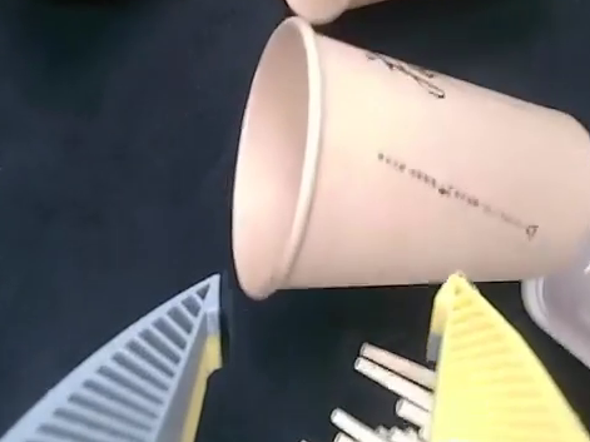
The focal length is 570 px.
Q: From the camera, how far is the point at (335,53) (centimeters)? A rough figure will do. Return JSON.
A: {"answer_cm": 13}
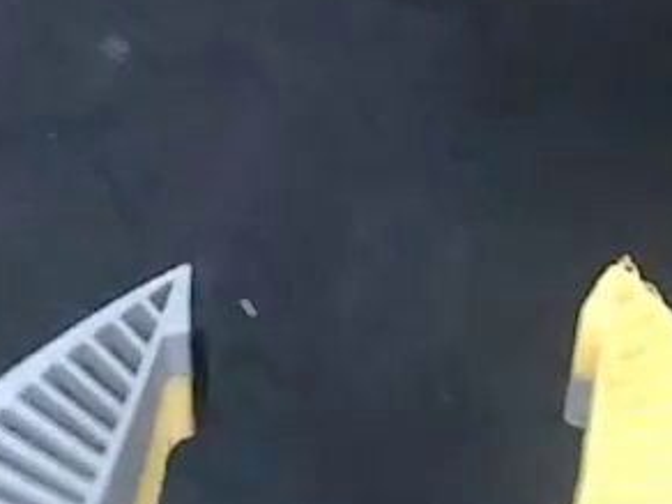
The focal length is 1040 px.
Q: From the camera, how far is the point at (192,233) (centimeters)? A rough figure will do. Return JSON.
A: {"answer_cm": 20}
